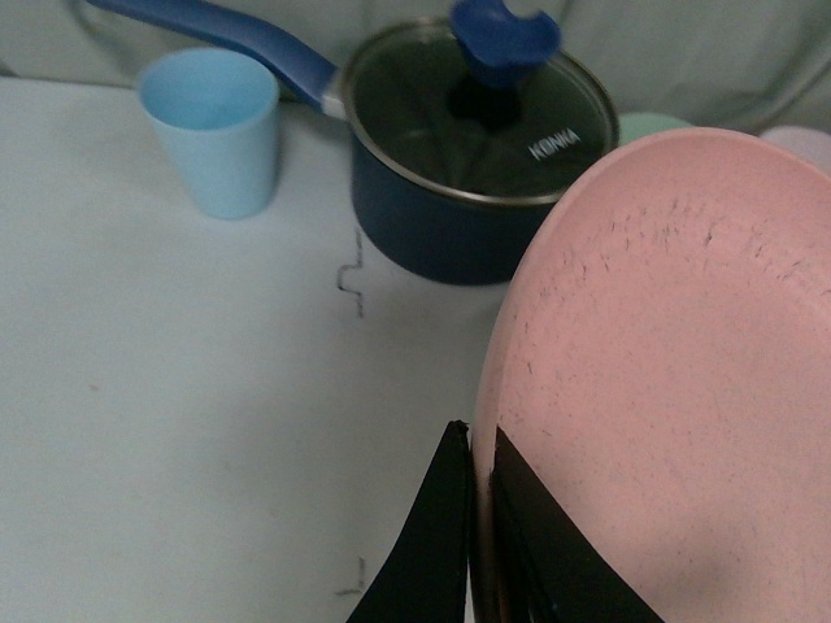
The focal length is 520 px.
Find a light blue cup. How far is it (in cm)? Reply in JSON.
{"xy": [209, 97], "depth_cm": 32.6}
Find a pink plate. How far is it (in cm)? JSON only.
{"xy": [656, 377], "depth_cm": 14.1}
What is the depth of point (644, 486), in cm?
12.8
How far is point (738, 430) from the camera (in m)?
0.147
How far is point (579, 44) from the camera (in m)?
0.362
